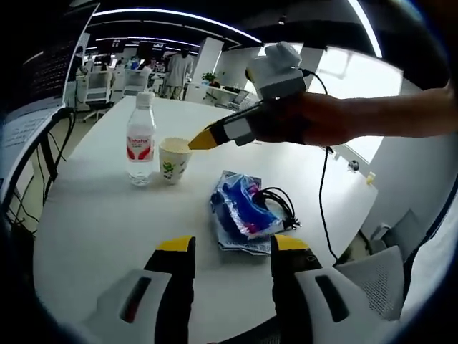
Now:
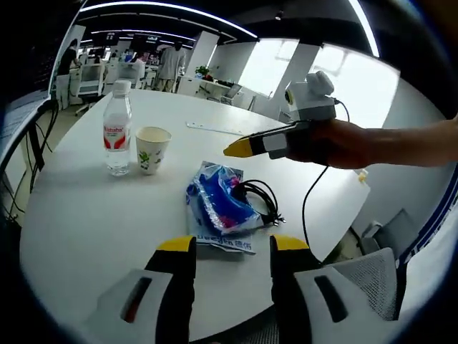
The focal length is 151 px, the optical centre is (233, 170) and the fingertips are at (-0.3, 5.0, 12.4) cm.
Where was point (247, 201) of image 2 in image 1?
[267, 207]
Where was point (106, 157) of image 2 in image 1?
[128, 167]
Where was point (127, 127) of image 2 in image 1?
[152, 139]
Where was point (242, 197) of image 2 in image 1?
[262, 204]
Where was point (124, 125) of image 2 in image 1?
[149, 136]
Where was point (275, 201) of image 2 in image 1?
[292, 206]
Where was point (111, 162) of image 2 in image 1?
[134, 172]
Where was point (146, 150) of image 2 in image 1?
[171, 160]
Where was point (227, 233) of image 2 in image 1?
[252, 239]
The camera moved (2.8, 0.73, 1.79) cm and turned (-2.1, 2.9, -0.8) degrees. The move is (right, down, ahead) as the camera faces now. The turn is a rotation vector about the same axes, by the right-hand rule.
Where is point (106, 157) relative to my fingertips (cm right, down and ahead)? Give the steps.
Same point in image 1: (128, 167)
Lens distortion: too large to triangulate
Depth ≈ 20.4 cm
Right of the camera ≈ -23.5 cm
Down from the camera ≈ -2.5 cm
Offset = (right, down, depth) - fingertips = (-23.5, -2.5, 20.4) - (-0.3, 5.0, 12.4) = (-23.2, -7.5, 8.0) cm
Between the fingers? no
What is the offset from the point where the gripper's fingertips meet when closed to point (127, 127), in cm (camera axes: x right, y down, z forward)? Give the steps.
Same point in image 1: (152, 139)
Lens distortion: too large to triangulate
Depth ≈ 19.6 cm
Right of the camera ≈ -17.4 cm
Down from the camera ≈ -7.1 cm
Offset = (right, down, depth) - fingertips = (-17.4, -7.1, 19.6) - (-0.3, 5.0, 12.4) = (-17.1, -12.1, 7.2) cm
Between the fingers? no
